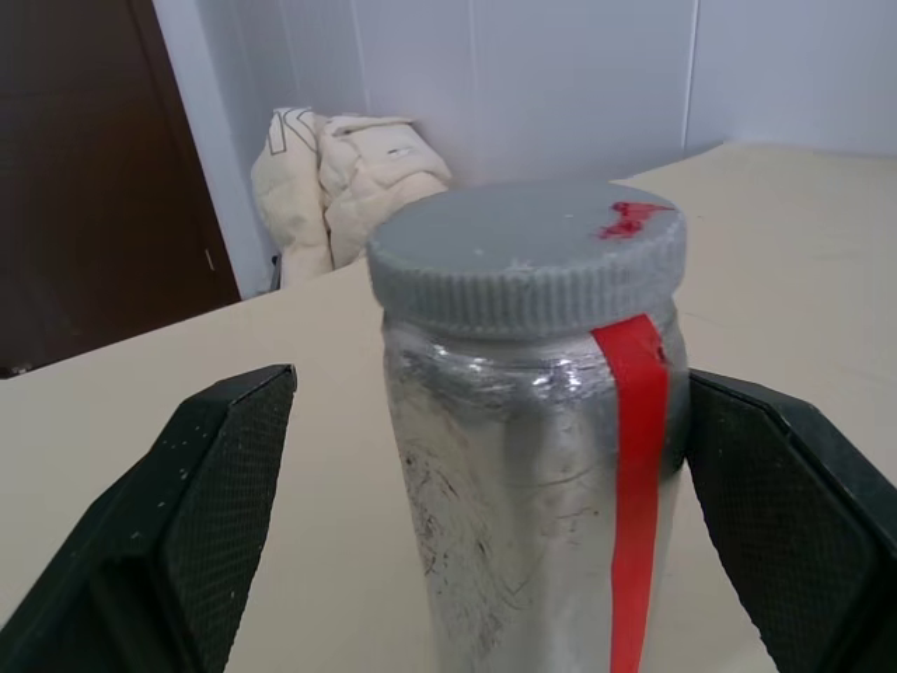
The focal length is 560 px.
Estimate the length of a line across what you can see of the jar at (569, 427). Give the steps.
Real span ≈ 4.6 cm
Opposite edges: (393, 431), (686, 425)
Span in pixels = √((686 - 393)² + (431 - 425)²) = 293 px
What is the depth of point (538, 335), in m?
0.068
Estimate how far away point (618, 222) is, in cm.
7.6
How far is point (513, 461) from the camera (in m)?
0.075
